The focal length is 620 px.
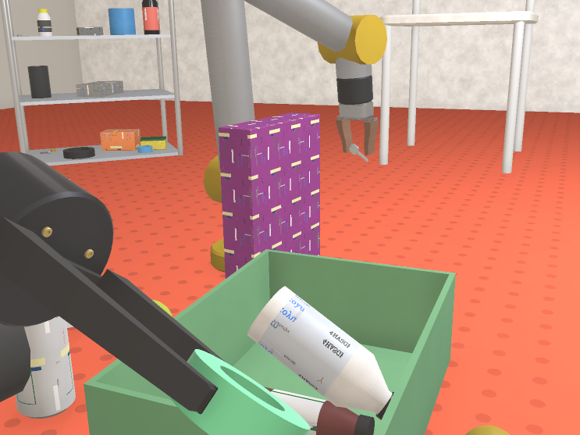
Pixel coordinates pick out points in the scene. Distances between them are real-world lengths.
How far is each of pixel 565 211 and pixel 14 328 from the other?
133.2cm

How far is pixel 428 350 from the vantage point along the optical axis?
633 mm

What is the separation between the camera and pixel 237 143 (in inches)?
34.44

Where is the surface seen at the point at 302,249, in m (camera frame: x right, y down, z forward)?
(0.020, 0.053, 1.027)

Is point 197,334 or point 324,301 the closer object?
point 197,334

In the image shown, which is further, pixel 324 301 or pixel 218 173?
pixel 218 173

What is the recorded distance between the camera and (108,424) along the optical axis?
542 millimetres

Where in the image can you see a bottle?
[321,354]

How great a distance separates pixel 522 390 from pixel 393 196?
3.039 ft

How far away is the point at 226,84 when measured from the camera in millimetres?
1035

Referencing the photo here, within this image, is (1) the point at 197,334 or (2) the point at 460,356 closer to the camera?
(1) the point at 197,334

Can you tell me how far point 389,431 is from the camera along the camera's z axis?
48.4 centimetres

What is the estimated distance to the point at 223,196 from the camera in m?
0.913

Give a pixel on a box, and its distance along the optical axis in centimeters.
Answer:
(270, 187), 92.1 centimeters

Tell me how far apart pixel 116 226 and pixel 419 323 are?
829 millimetres

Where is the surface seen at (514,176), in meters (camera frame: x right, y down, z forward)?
(0.653, -0.118, 1.830)

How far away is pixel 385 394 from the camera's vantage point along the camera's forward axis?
0.617 meters

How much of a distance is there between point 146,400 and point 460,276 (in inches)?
28.04

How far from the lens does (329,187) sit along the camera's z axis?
1742mm
